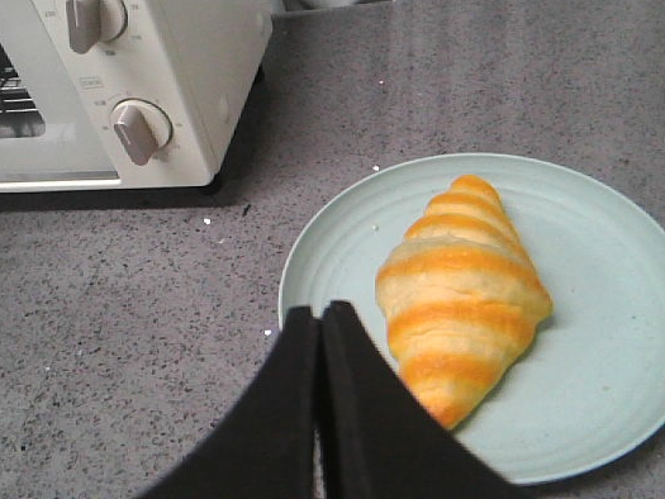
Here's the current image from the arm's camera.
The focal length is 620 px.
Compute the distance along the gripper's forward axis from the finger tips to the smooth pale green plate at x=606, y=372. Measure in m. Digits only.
0.140
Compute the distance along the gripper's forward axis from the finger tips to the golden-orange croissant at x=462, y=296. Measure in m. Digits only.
0.149
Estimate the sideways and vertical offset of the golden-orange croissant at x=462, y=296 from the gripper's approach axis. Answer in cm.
right by 6.5, then down by 7.9
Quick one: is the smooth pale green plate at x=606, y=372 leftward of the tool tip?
nope
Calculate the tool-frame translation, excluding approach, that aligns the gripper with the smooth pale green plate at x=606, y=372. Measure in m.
right by 0.132, then down by 0.114
